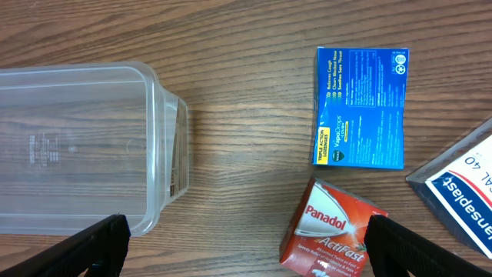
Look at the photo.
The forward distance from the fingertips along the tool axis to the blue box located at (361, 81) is 160 mm.
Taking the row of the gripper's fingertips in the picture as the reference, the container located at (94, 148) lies above it.
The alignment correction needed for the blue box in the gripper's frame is 108 mm right and 22 mm up.
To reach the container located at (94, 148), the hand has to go left.
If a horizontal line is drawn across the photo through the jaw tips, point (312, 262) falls below it.
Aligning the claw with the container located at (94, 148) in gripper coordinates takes 183 mm left and 67 mm down.
